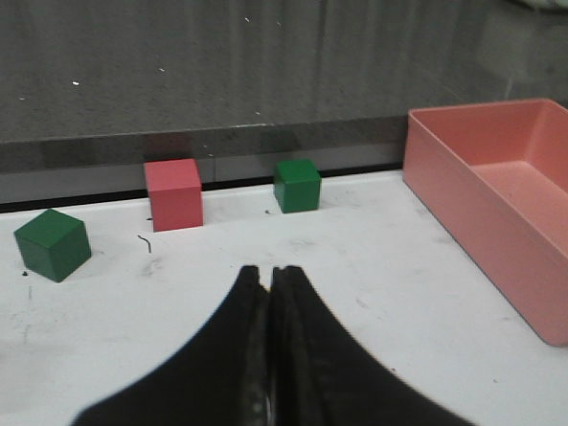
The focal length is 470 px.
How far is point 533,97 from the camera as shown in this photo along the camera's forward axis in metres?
0.714

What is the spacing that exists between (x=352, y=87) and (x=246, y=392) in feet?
2.201

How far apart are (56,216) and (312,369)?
0.481m

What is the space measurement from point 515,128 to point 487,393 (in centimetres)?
42.9

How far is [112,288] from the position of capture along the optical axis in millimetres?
484

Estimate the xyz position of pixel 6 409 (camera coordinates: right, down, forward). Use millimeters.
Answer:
(-219, 155, 377)

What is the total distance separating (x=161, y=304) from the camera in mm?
471

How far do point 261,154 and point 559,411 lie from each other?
0.418 m

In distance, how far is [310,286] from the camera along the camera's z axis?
0.109 metres

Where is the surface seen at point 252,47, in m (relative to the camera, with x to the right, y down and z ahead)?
(-0.054, -0.285, 0.799)

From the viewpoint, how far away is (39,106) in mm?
579

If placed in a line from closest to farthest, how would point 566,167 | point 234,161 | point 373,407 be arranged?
point 373,407 < point 234,161 < point 566,167

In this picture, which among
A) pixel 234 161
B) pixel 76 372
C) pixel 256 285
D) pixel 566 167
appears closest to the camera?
pixel 256 285

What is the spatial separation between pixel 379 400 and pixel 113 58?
2.469 feet

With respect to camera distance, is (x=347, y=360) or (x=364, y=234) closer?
(x=347, y=360)

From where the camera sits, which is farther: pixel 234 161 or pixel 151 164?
pixel 234 161

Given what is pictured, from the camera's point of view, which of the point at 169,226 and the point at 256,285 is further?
the point at 169,226

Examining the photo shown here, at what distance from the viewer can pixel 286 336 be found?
0.097m

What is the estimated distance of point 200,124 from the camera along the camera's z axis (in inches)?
22.57

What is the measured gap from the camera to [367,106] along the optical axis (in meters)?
0.648

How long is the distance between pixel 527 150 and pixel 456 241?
260 mm

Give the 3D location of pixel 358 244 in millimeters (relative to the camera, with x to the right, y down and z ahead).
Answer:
(89, 38, 565)

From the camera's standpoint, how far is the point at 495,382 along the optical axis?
43.1 centimetres
